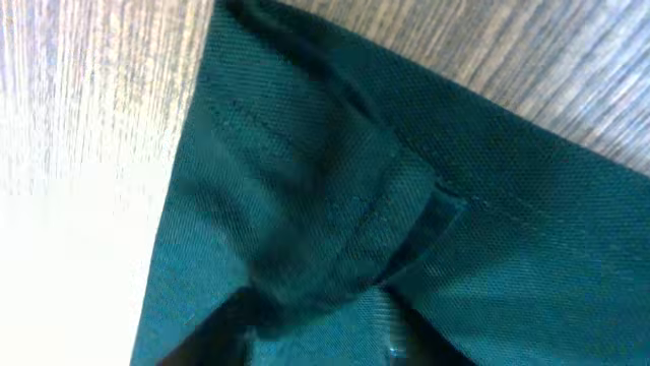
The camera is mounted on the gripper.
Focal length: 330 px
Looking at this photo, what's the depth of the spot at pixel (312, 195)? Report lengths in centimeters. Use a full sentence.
The distance between the lens and the spot at pixel (312, 195) is 9.4 centimeters.
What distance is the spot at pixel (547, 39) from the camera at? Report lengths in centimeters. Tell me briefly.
The depth of the spot at pixel (547, 39) is 6.4 centimeters.
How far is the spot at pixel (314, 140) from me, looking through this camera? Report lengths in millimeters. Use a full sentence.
Relative to the camera, the spot at pixel (314, 140) sits at a depth of 90 millimeters.
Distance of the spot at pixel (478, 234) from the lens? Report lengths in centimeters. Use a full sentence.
Along the camera's viewing axis, the spot at pixel (478, 234) is 8.1 centimeters out.
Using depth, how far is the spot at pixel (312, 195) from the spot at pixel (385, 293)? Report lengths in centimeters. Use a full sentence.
A straight line from the spot at pixel (312, 195) to the spot at pixel (385, 293) would be 3.3 centimeters long.
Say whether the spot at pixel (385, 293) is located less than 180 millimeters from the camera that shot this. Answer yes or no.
Yes.
